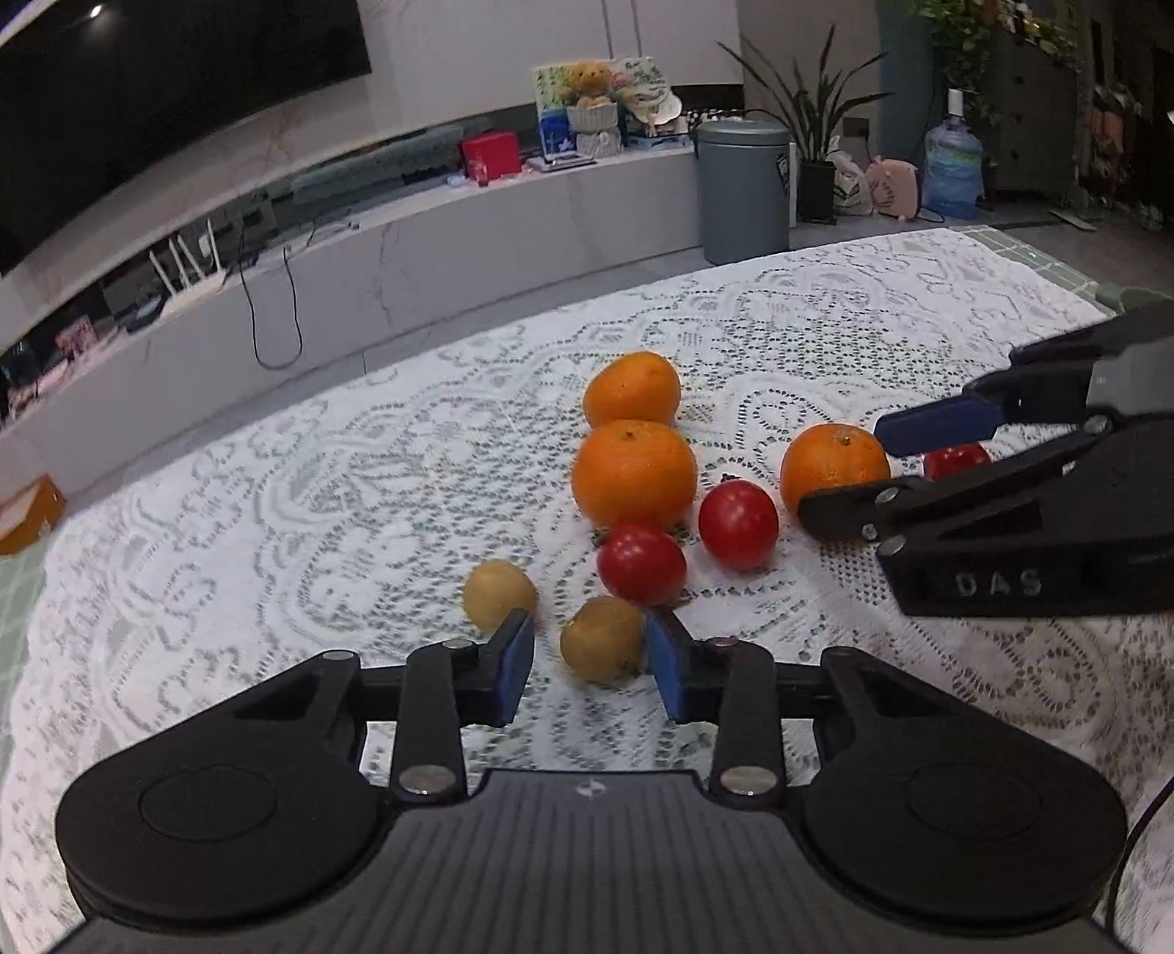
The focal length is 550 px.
Q: With the gripper camera view in mind, would the big yellow-orange fruit at pixel (633, 472) be narrower than 2 cm? Reply YES or NO.
A: NO.
Q: which way does the big yellow-orange fruit at pixel (633, 472) move in the image to get to the potted plant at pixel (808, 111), up or down?
A: up
Q: Tell me whether the grey bin at pixel (743, 157) has to head closer to the camera or farther from the camera to reach the big yellow-orange fruit at pixel (633, 472).
A: closer
Q: i want the grey bin at pixel (743, 157) where the potted plant at pixel (808, 111) is. how far left/right, up/down and forward/back in camera terms? Use cm.
A: right: 35.8 / up: 44.6 / forward: 26.2
